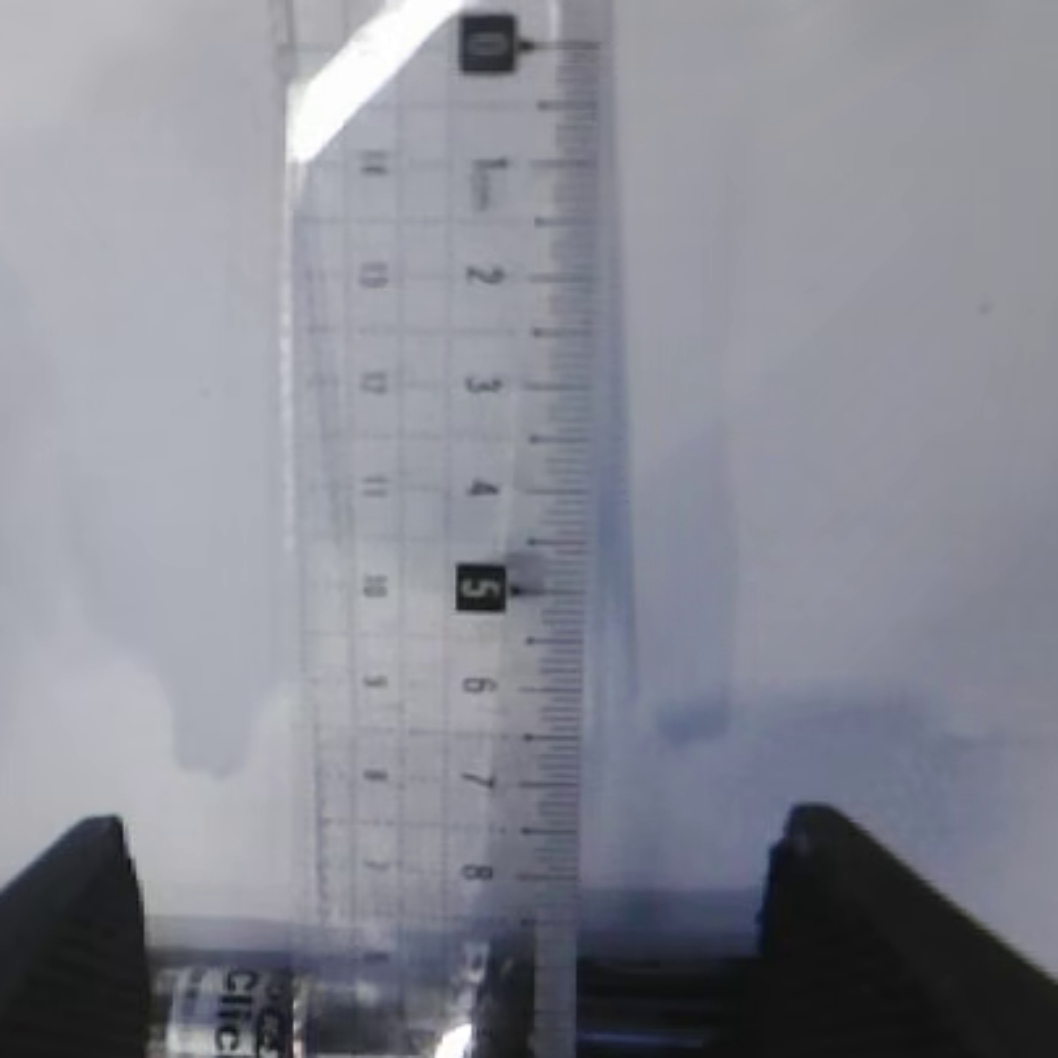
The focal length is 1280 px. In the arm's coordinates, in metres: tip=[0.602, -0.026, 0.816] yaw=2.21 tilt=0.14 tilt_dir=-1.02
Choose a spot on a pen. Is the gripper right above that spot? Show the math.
Pen: at (242, 1009)
Going straight down, the gripper lands at: (458, 773)
Offset right in the image ≈ -0.023 m
Offset up in the image ≈ -0.030 m
Image right, in the arm's axes = (cos(yaw), sin(yaw)) = (cos(2.21), sin(2.21)) = (-0.597, 0.803)
Image up, in the arm's axes = (-sin(yaw), cos(yaw)) = (-0.803, -0.597)
Move = offset right × image right + offset up × image up = -0.023 × (-0.597, 0.803) + (-0.030) × (-0.803, -0.597) = (0.038, -0.001) m
Goal = tip + move = (0.602, -0.026) + (0.038, -0.001) = (0.640, -0.027) m
Length of the move = √(0.038² + (-0.001)²) = 0.038 m
Lined up (within 0.02 m)? 0.038 ≥ 0.02, so no
